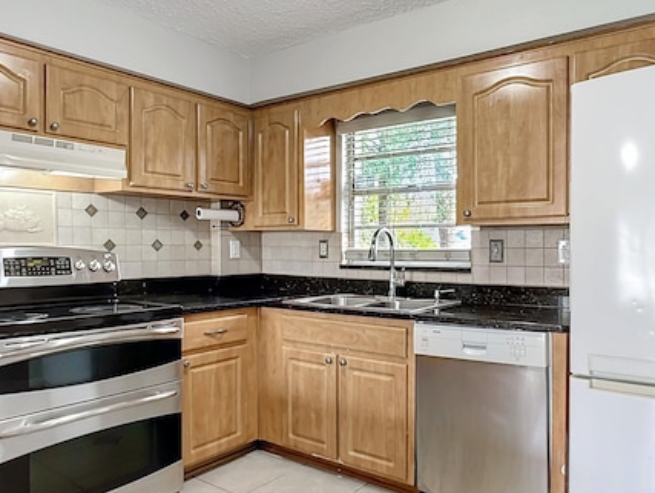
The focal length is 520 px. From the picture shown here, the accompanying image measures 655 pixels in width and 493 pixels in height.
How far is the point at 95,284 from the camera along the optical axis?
9.39ft

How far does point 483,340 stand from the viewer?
211 centimetres

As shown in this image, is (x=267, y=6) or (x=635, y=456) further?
(x=267, y=6)

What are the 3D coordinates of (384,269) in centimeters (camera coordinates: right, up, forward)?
(35, -14, 315)

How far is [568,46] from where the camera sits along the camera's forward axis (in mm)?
2157

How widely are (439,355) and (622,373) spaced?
818mm

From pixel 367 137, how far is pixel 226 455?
2.01 meters

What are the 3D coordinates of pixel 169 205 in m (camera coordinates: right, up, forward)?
(-0.96, 0.26, 3.35)

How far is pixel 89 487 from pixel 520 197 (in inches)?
85.5

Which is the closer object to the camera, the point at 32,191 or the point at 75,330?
the point at 75,330

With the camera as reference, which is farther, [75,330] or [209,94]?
[209,94]

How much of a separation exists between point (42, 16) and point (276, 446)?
2.40 m

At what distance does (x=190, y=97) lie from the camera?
3097mm

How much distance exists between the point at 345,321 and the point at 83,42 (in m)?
1.83

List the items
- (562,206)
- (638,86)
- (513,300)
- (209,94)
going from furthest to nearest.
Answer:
(209,94), (513,300), (562,206), (638,86)

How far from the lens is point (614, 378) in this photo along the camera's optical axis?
1580 millimetres

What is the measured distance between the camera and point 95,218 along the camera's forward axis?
118 inches

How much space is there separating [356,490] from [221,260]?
172cm

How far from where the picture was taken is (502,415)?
207 centimetres

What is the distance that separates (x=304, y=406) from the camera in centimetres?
279

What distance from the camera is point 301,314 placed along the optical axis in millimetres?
2791

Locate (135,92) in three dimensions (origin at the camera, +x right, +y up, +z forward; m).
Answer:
(-0.99, 0.80, 2.84)

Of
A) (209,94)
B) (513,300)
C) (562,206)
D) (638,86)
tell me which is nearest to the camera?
(638,86)
